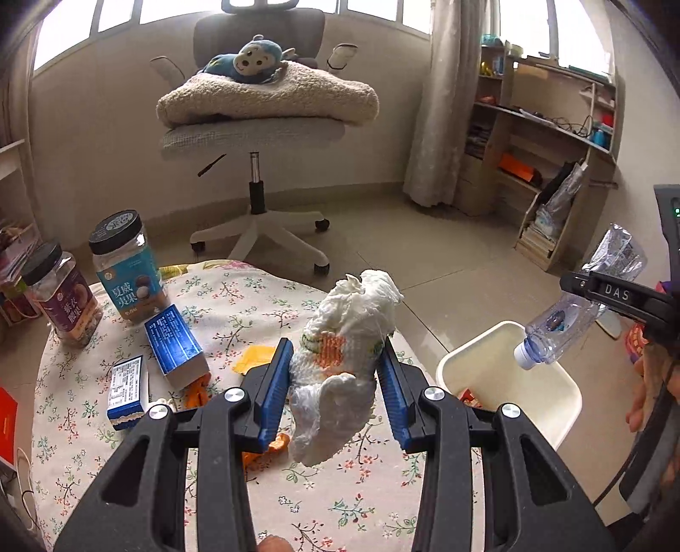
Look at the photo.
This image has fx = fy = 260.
Give a pixel on a crumpled white plastic bag, and its distance along the optical axis in millimetres.

x=344, y=361, 102 mm

Work out which of the bin and the spot at x=385, y=375 is closer to the camera.

The spot at x=385, y=375 is closest.

Which has the larger distance to the camera, the office chair at pixel x=264, y=128 or the spot at x=148, y=323?

The office chair at pixel x=264, y=128 is the farther one.

From the camera, how far is the spot at x=352, y=98? (Unit: millimetres)

I'd estimate 501 mm.

